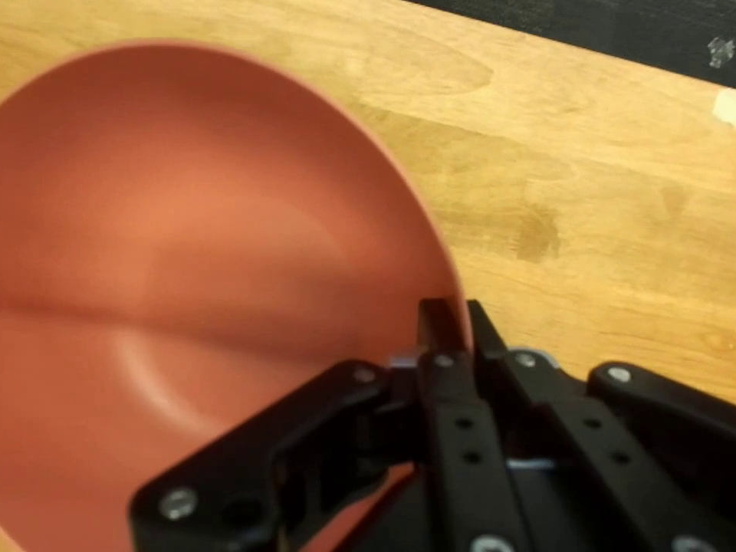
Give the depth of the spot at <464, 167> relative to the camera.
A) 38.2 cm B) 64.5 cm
A
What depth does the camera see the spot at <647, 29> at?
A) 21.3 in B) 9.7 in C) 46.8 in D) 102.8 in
C
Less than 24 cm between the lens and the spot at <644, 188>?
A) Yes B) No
B
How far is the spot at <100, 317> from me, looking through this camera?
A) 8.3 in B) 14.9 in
A
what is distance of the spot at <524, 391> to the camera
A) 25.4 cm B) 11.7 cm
B
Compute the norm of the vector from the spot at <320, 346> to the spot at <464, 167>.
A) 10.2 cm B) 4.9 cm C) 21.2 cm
C
